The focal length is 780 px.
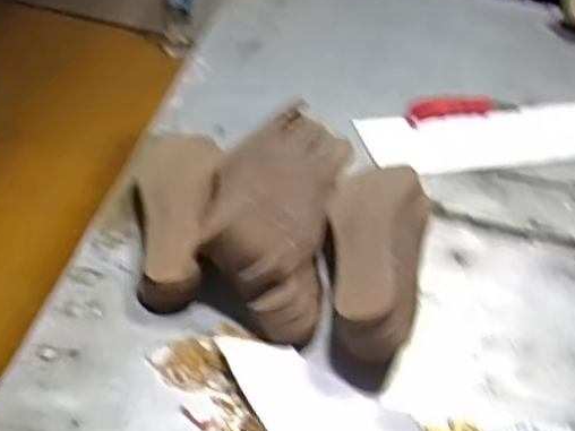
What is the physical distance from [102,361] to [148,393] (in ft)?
0.180

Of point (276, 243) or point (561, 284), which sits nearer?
point (276, 243)

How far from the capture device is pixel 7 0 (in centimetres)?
188.7

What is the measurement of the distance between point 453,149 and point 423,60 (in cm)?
23.1

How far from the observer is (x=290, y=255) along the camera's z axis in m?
0.712

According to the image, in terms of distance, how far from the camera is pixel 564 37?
1228 millimetres

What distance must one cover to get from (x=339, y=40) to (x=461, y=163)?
0.973 feet

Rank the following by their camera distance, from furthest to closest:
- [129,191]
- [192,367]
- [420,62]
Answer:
[420,62], [129,191], [192,367]

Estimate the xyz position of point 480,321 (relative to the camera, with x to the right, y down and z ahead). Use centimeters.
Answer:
(18.5, 10.4, 75.2)

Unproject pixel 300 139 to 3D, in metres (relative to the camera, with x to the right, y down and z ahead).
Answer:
(0.012, -0.075, 0.799)

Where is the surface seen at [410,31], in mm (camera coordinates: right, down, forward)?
(187, -280, 1242)

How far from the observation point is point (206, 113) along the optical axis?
3.168 ft

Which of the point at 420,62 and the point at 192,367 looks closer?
the point at 192,367

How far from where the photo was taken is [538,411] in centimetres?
69.1

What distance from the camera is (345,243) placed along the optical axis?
2.410 ft

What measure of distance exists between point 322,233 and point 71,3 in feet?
4.551

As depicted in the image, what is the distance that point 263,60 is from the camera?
1091mm

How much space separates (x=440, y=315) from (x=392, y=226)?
0.327 feet

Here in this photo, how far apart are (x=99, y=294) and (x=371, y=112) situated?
1.637 feet

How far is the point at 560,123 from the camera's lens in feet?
3.485

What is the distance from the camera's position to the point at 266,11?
3.771 feet

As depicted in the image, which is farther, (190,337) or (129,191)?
(129,191)

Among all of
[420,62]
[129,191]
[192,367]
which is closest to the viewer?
[192,367]
